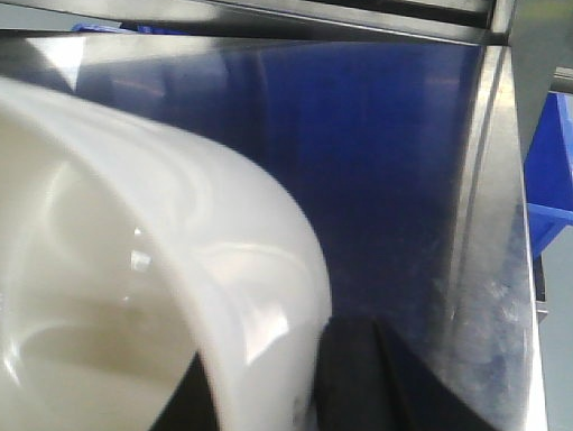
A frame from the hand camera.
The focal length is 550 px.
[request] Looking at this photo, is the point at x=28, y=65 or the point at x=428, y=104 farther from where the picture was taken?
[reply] point at x=28, y=65
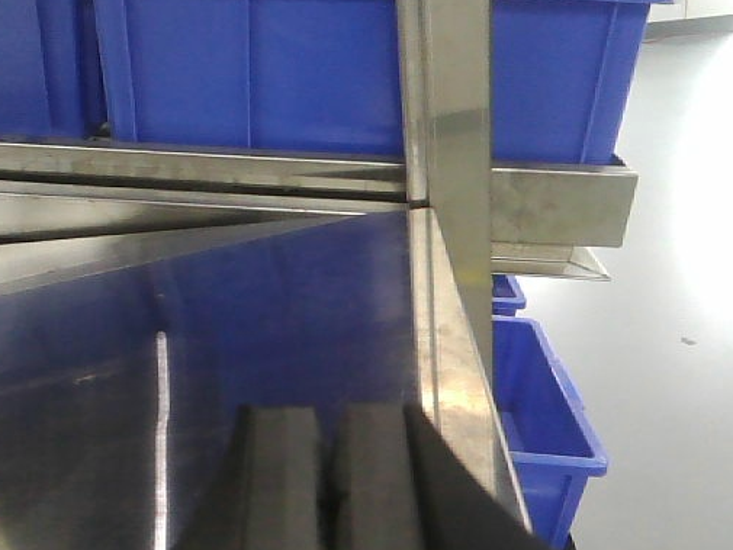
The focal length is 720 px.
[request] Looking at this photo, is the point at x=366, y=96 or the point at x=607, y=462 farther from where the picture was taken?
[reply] point at x=607, y=462
